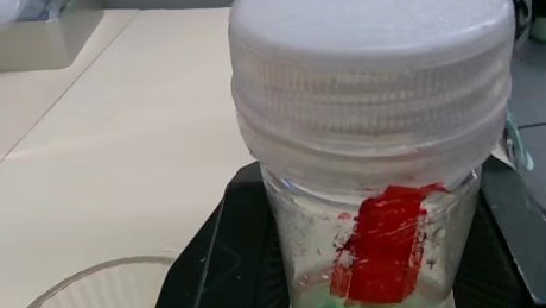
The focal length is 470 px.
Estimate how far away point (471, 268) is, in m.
0.069
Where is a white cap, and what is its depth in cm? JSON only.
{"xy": [370, 66], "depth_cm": 5.0}
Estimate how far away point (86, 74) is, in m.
0.481
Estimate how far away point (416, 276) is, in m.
0.066
